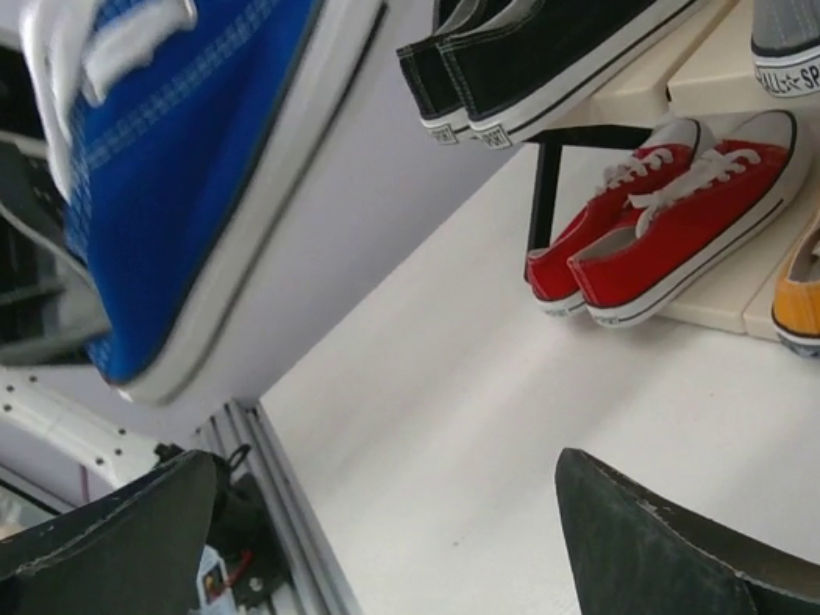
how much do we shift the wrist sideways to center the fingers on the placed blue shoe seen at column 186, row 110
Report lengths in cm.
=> Best guess: 6.2cm left.
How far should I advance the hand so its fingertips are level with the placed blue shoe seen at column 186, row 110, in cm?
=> 10.4cm ahead.
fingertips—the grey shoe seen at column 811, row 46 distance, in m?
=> Around 0.260m to the grey shoe seen at column 811, row 46.
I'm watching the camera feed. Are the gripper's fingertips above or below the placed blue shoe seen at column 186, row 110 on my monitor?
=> The gripper's fingertips appear below the placed blue shoe seen at column 186, row 110 in the image.
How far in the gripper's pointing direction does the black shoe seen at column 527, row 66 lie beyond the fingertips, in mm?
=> Around 312mm to go.
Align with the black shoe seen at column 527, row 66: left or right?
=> It's right for the black shoe seen at column 527, row 66.
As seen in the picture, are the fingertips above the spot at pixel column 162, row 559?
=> Yes.
